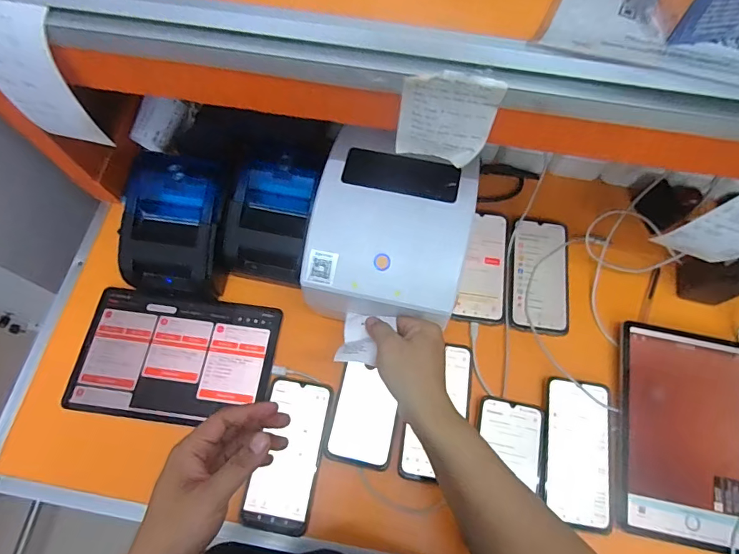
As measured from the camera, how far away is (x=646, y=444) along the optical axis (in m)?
0.52

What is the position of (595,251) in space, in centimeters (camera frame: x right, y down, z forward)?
(33.2, -3.7, 63.1)

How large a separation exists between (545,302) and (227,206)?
44.9 centimetres

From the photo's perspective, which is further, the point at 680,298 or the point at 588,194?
the point at 588,194

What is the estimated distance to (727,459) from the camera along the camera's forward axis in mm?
525

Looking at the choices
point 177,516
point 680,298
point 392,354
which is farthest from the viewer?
point 680,298

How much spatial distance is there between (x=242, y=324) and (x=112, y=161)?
0.31 meters

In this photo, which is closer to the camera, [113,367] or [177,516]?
[177,516]

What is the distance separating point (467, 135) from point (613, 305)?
374 mm

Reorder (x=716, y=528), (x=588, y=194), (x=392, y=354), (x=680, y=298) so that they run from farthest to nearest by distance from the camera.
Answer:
(x=588, y=194) > (x=680, y=298) > (x=716, y=528) > (x=392, y=354)

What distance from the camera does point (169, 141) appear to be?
2.133 feet

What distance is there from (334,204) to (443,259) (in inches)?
5.24

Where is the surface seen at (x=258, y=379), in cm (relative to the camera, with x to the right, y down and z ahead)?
(-14.5, 13.4, 56.3)

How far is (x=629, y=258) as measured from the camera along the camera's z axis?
25.93 inches

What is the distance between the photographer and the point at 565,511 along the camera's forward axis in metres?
0.51

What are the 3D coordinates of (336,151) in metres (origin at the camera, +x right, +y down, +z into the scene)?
(-0.038, -0.145, 0.498)

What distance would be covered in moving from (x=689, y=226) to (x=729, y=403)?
0.27 m

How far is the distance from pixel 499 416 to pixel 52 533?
1.34 metres

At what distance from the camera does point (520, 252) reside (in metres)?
0.63

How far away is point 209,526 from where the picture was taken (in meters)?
0.33

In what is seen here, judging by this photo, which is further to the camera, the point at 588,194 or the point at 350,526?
the point at 588,194

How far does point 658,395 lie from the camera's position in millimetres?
539

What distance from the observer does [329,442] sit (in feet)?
1.74
